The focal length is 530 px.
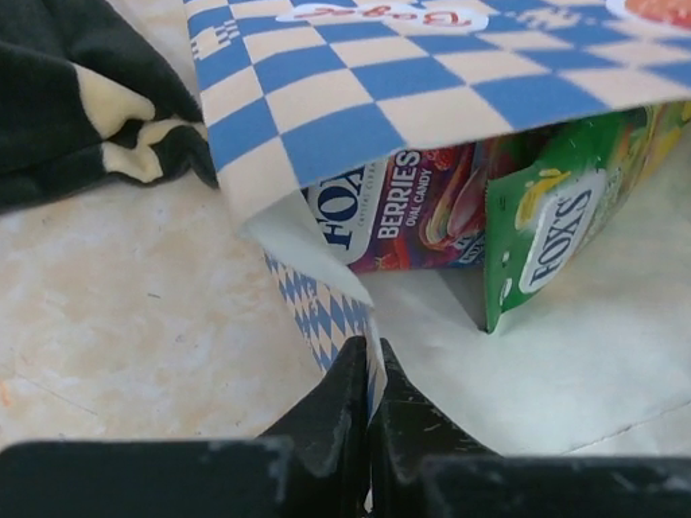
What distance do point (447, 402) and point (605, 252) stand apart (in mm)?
146

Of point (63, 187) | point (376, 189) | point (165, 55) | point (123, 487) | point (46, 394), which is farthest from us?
point (165, 55)

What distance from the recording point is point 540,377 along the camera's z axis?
300 millimetres

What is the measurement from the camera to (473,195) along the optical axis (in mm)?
258

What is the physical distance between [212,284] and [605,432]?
0.243 m

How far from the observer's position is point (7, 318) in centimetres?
29.9

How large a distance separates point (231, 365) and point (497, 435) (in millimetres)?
155

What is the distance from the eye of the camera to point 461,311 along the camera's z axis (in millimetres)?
316

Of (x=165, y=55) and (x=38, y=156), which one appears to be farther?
(x=165, y=55)

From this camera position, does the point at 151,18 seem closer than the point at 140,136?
No

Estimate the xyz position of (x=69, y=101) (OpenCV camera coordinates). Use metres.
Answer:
(-0.154, -0.088, 0.302)

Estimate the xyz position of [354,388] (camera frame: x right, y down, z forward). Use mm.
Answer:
(2, 26, 105)

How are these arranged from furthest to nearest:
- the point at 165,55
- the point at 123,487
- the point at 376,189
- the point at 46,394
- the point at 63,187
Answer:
the point at 165,55 > the point at 63,187 > the point at 46,394 > the point at 376,189 > the point at 123,487

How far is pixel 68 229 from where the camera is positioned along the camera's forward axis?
323 mm

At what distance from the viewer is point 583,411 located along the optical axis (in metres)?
0.289

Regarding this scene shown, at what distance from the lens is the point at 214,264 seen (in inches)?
12.73

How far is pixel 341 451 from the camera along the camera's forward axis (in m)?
0.074

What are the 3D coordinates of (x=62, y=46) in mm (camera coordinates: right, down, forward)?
(-169, -127, 326)

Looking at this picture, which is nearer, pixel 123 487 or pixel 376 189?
pixel 123 487

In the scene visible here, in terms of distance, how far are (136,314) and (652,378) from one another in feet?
0.996

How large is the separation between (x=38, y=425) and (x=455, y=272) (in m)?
0.249

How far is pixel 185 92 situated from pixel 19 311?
0.164 metres

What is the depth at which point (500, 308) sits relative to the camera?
289mm
